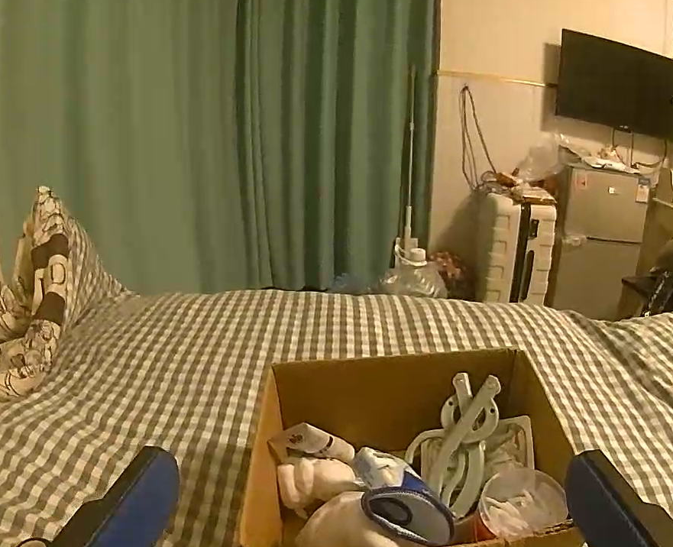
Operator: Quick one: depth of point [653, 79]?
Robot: 1764 mm from the camera.
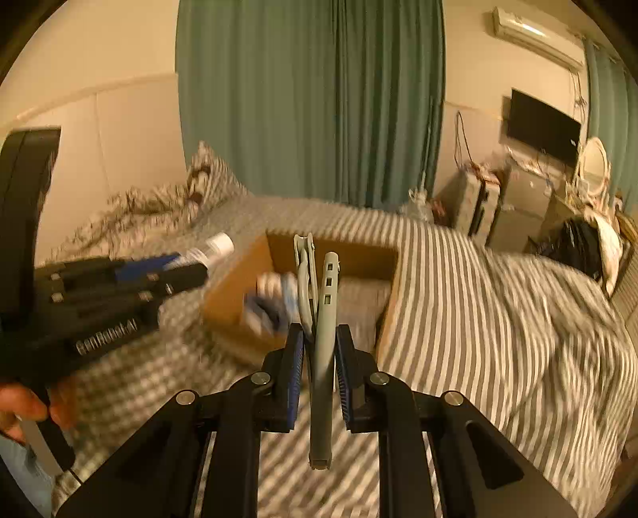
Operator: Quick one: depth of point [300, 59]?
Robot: 1170 mm from the camera.
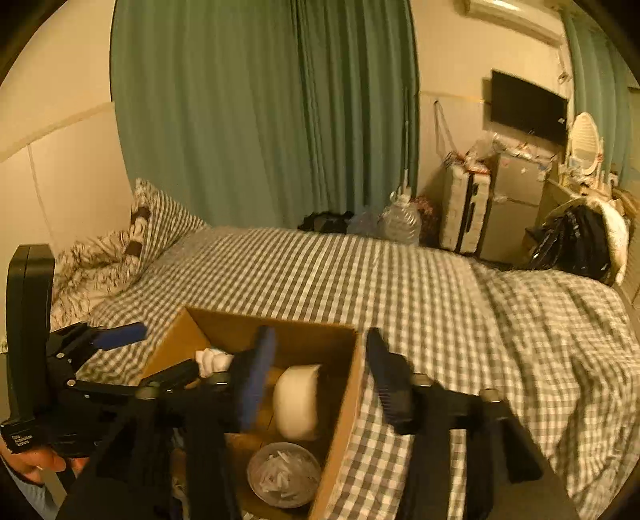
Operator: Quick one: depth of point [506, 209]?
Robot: 1253 mm from the camera.
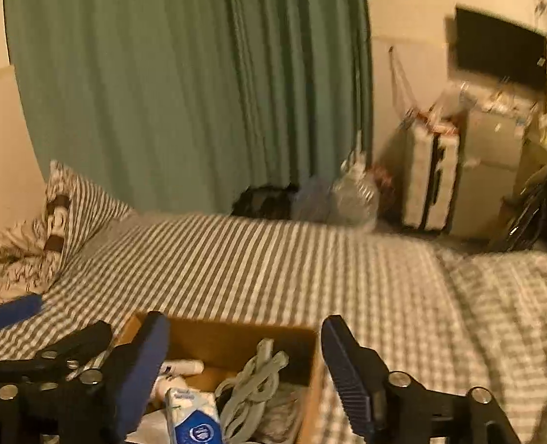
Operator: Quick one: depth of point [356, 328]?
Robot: 387 mm from the camera.
